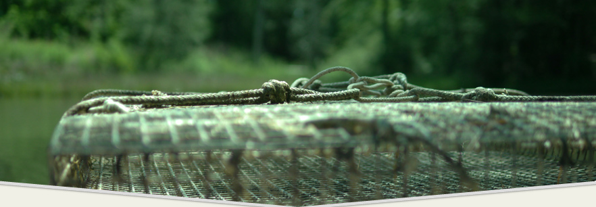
Could you tell me how long the rope knot @ (481, 95) is in the real world? (in inches) 1.5 inches
camera to the rope knot @ (481, 95) distance pls
(in inches) 27.1 inches
